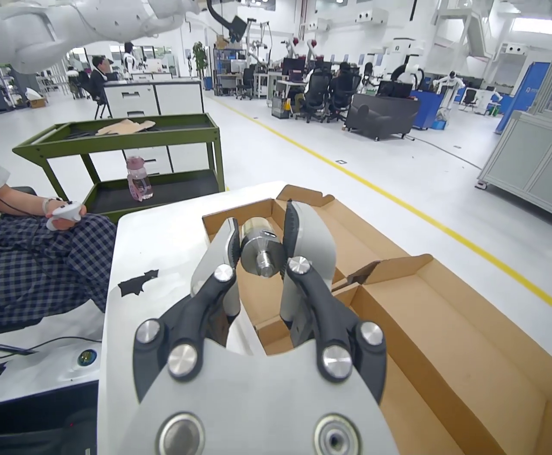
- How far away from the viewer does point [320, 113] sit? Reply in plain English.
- Estimated at 4.20 metres.
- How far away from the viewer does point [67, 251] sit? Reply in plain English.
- Estimated at 0.55 metres.
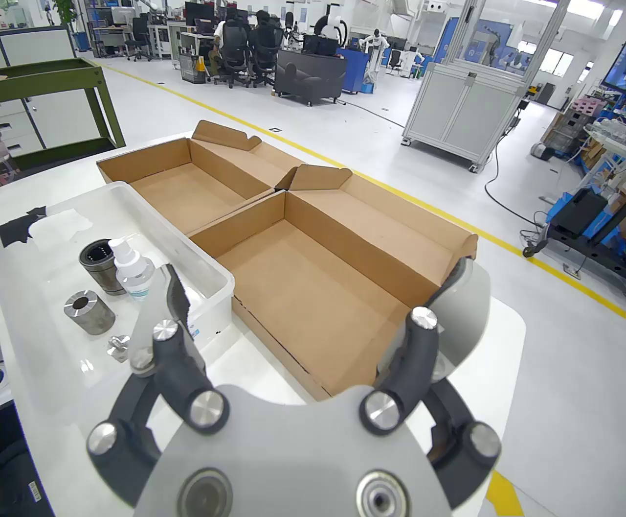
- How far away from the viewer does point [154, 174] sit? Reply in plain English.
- Estimated at 0.55 metres.
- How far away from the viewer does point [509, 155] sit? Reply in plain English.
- Estimated at 2.95 metres.
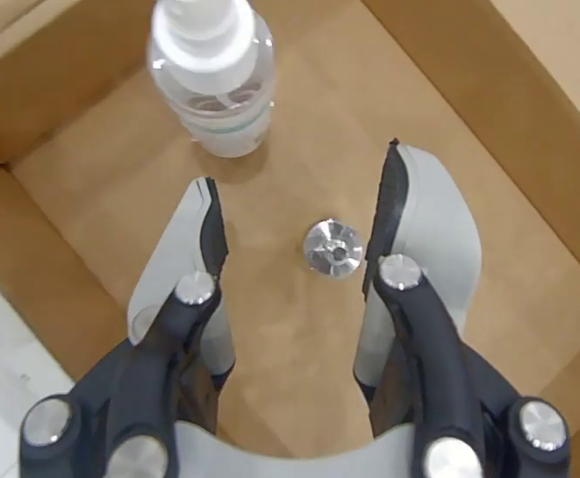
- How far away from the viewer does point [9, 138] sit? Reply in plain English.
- Estimated at 0.19 metres.
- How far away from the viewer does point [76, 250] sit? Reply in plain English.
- Estimated at 0.21 metres.
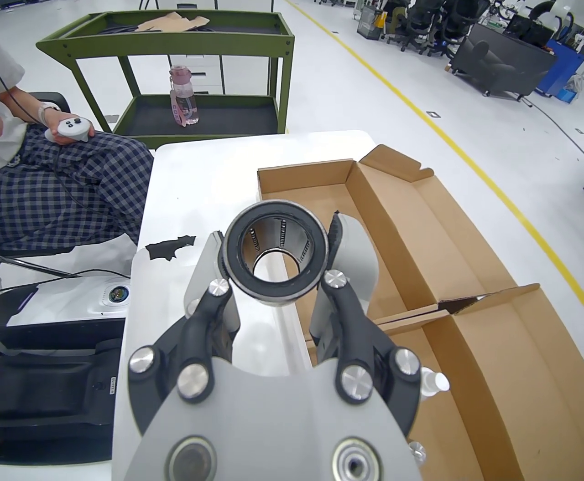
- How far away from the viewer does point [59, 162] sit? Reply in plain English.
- Estimated at 0.48 metres.
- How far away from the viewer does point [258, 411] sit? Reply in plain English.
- Estimated at 0.05 metres.
